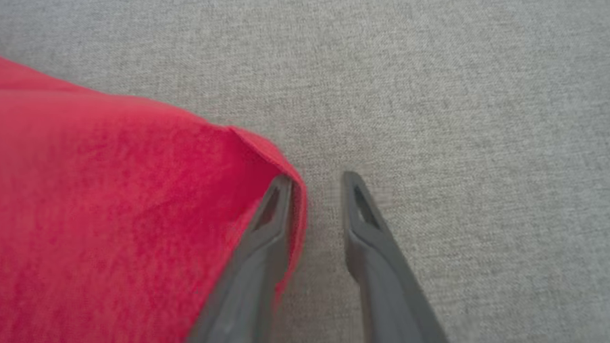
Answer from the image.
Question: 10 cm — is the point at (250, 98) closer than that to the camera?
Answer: No.

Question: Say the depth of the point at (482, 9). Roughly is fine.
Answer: Approximately 15 cm.

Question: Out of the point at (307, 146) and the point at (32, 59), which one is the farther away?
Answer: The point at (32, 59).

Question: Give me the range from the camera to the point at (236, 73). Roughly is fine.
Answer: Approximately 15 cm.

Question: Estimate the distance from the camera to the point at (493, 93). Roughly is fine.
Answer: Approximately 13 cm.

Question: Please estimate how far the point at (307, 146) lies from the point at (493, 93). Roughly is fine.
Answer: Approximately 8 cm.

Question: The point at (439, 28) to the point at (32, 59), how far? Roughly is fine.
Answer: Approximately 19 cm.

